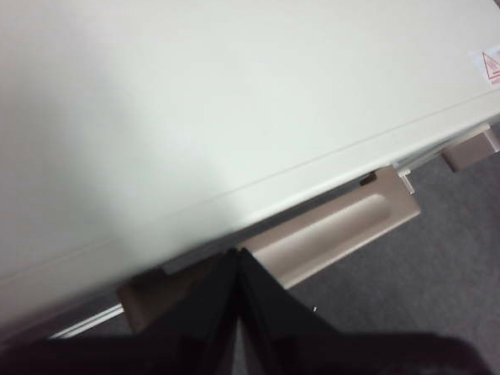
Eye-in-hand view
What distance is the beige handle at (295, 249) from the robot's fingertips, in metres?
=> 0.040 m.
